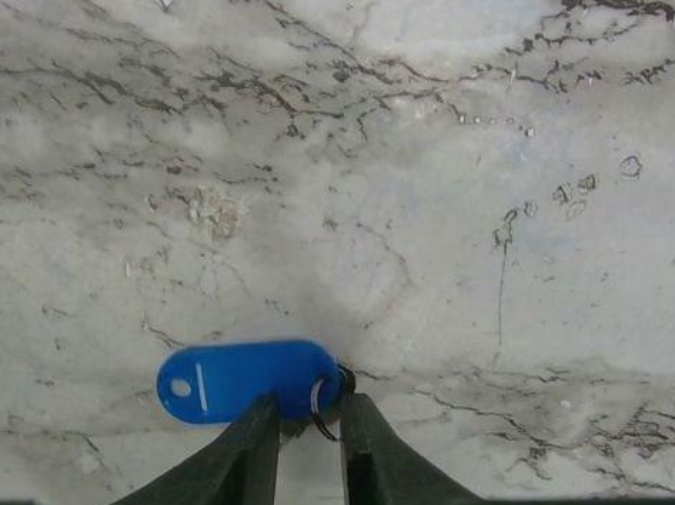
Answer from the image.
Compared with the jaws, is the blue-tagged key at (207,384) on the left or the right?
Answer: left
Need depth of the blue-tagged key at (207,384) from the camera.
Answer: 15.0 cm
